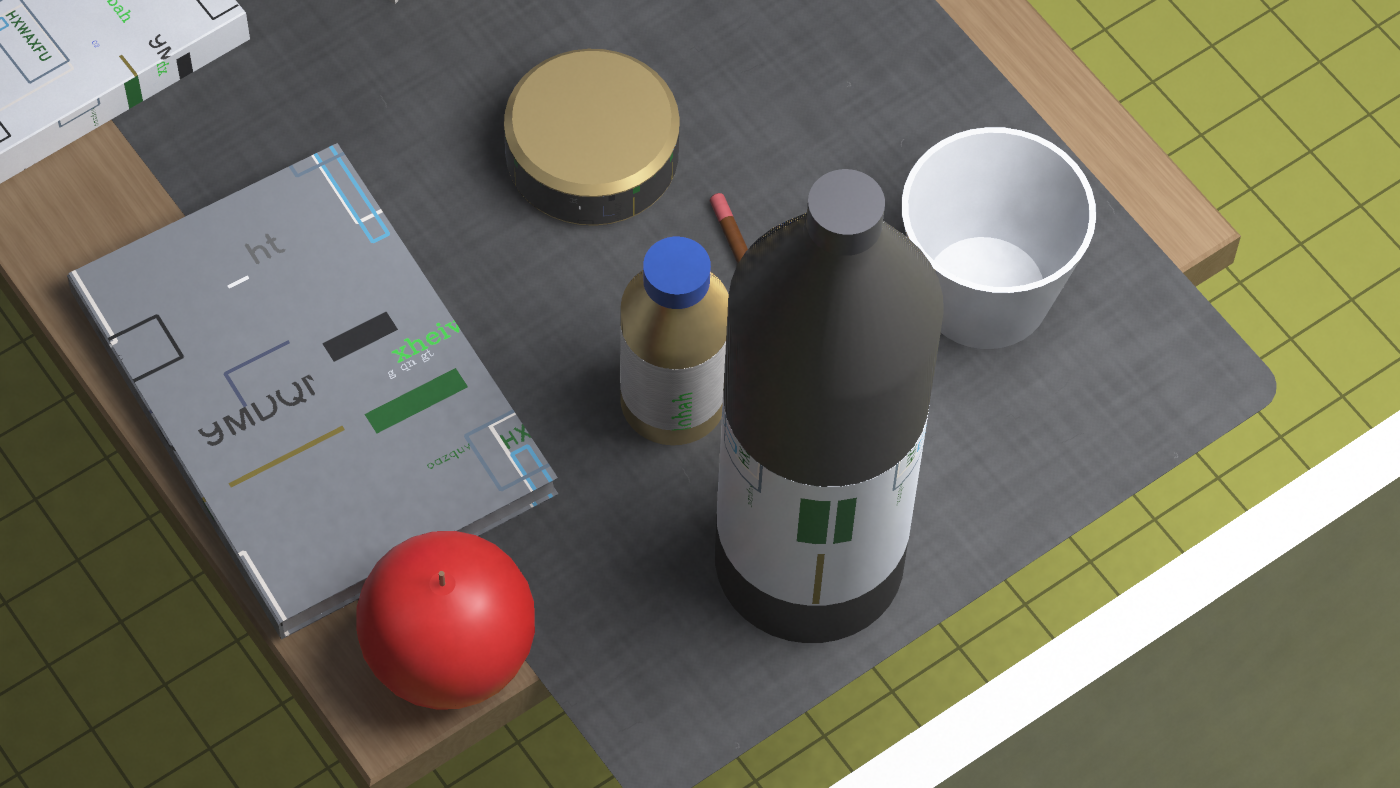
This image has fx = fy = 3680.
1. please estimate depth for the can at (591, 136)
Report lengths in m.
1.77 metres.
2. What's the length of the vector from the can at (591, 136) to the cup at (998, 229)? Report lengths in m.
0.20 metres.
3. Distance from the bottle at (673, 344) to the book at (309, 385)? Report lengths in m.
0.19 metres.
4. If I'm looking through this camera, how far away is the book at (309, 385)? Report lengths in m.
1.72 metres.
5. Work out how far the bottle at (673, 344) is from the camera's viewpoint. Report lengths in m.
1.65 metres.
